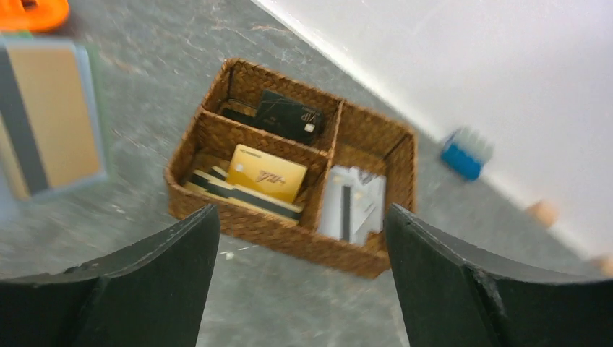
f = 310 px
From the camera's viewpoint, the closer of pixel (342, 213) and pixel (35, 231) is pixel (35, 231).
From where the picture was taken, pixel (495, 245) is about 461 mm away.
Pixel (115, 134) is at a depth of 369 mm.
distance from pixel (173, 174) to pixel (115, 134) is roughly 126 mm
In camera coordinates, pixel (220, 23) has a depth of 518 mm.
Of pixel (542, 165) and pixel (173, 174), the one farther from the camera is pixel (542, 165).
